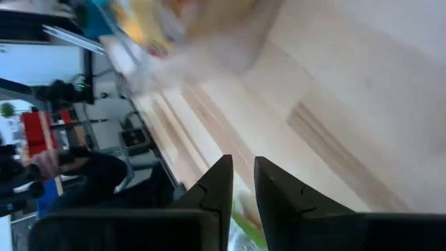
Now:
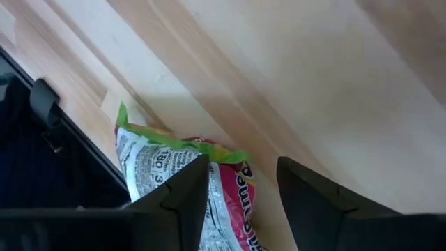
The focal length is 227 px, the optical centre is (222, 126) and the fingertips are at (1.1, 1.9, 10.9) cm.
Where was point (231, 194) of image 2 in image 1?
out of view
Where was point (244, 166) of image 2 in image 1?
out of view
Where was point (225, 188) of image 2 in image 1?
out of view
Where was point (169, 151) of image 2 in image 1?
[255, 245]
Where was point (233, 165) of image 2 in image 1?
out of view
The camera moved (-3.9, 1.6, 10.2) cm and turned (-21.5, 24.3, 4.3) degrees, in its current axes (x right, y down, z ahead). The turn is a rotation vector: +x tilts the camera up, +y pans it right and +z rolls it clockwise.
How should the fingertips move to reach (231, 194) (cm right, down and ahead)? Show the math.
In image 1: out of view, so can't triangulate
Depth by eye ≈ 11.2 cm
Right of the camera = (x - centre x) × depth / focal length = (231 - 222) × 11.2 / 227 = 0.4 cm
Down from the camera = (y - centre y) × depth / focal length = (194 - 126) × 11.2 / 227 = 3.4 cm
Offset = (right, down, depth) - fingertips = (0.4, 3.4, 11.2) - (1.1, 1.9, 10.9) = (-0.7, 1.5, 0.3) cm
Would the fingertips close on that exact spot? maybe
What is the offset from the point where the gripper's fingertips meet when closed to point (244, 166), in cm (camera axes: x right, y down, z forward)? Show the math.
In image 1: out of view, so can't triangulate
Depth by eye ≈ 11.8 cm
Right of the camera = (x - centre x) × depth / focal length = (244 - 222) × 11.8 / 227 = 1.1 cm
Down from the camera = (y - centre y) × depth / focal length = (166 - 126) × 11.8 / 227 = 2.1 cm
Offset = (right, down, depth) - fingertips = (1.1, 2.1, 11.8) - (1.1, 1.9, 10.9) = (0.0, 0.2, 0.9) cm
Would the fingertips close on that exact spot? maybe
